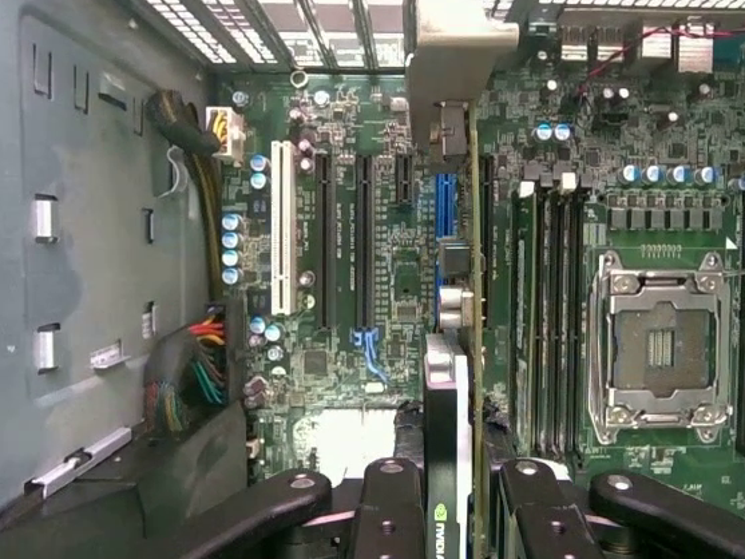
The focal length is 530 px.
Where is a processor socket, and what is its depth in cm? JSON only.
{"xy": [658, 322], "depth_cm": 27.7}
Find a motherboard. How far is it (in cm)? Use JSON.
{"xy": [637, 189], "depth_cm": 27.6}
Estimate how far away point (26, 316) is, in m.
0.146
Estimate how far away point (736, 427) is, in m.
0.283
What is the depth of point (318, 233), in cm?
27.1
